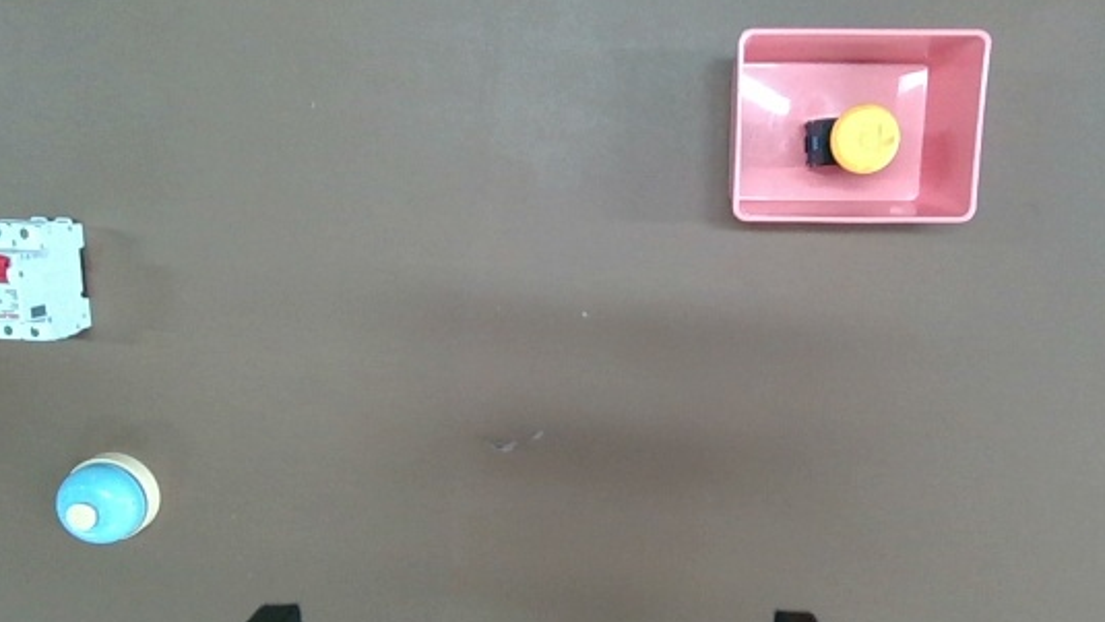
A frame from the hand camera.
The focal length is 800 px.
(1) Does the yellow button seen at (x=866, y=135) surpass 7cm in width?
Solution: no
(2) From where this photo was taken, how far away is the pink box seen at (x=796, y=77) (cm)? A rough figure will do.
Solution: It's roughly 52cm from the lens.
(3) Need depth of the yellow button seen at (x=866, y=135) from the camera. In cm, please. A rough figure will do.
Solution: Estimated at 46cm.
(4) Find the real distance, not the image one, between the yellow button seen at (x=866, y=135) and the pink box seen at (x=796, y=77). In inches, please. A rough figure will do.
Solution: About 4in apart.
